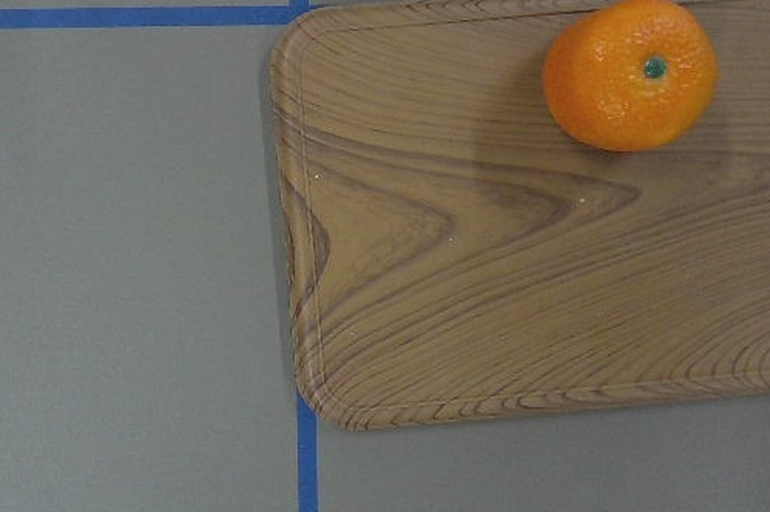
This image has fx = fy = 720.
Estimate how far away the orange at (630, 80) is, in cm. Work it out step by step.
True span ≈ 6.4 cm
Opposite edges: (601, 10), (658, 145)
Span in pixels = √((658 - 601)² + (145 - 10)²) = 147 px
Depth = focal length × true span / span in pixels = 720 × 6.4 / 147 = 31.3 cm
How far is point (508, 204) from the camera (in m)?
0.35
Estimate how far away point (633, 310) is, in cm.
35.2
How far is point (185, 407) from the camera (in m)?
0.36
